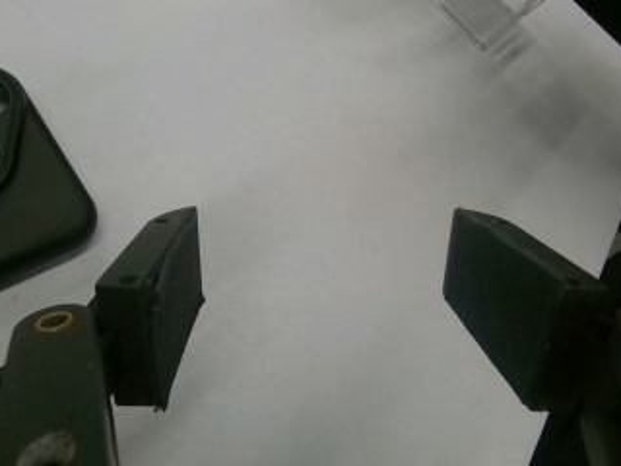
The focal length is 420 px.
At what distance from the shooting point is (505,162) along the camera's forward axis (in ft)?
0.94

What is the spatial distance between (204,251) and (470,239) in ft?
0.34

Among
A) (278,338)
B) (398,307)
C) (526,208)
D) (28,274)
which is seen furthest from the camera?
(526,208)

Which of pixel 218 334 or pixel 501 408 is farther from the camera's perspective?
pixel 501 408

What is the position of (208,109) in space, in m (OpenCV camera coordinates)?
(-0.048, -0.058, 0.195)

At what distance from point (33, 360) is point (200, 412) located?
0.09 metres

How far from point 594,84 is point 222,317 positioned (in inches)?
16.53

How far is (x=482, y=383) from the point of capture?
0.661 feet

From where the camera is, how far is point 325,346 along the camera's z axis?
17.2 cm

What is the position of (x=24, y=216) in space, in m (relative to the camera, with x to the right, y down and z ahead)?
(-0.093, -0.005, 0.129)

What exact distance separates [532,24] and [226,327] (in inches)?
16.05

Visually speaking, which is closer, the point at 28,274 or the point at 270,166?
the point at 28,274

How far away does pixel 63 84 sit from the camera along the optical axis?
166 mm

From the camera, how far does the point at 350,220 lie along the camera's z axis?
0.21m

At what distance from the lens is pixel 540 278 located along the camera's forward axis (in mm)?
79

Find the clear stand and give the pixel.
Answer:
[488,20]

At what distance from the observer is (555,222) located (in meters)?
0.28

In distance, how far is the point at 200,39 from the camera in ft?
0.69
